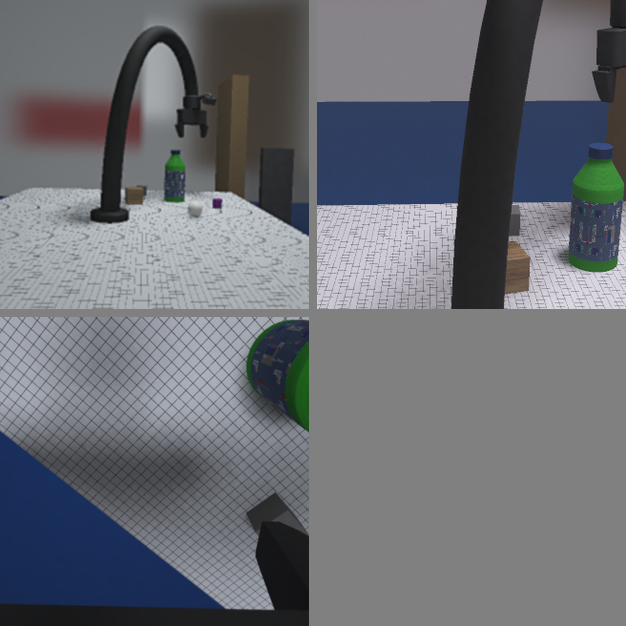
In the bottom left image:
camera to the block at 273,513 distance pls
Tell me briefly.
The camera sees the block at 273,513 at a depth of 321 mm.

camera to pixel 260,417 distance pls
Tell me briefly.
The camera sees pixel 260,417 at a depth of 313 mm.

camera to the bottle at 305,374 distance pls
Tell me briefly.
The camera sees the bottle at 305,374 at a depth of 188 mm.

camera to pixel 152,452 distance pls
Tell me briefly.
The camera sees pixel 152,452 at a depth of 326 mm.

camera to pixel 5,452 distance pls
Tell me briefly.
The camera sees pixel 5,452 at a depth of 1152 mm.

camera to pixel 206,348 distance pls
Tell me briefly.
The camera sees pixel 206,348 at a depth of 290 mm.

